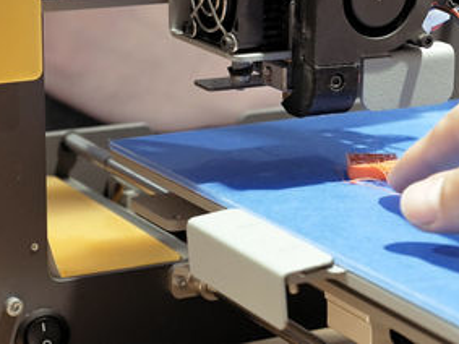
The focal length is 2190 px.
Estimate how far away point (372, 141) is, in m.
1.186
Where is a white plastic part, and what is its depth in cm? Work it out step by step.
Pixel: (250, 260)
Opposite edges: (187, 231), (328, 266)
Size in the image = sqrt((328 - 187)**2 + (266 - 231)**2) = 145 px
Actual size ~ 6.5 cm
Distance from the camera = focal length * actual size / size in the image = 2190 * 6.5 / 145 = 98.2 cm
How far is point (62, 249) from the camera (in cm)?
120.4
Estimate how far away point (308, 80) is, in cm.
108.8
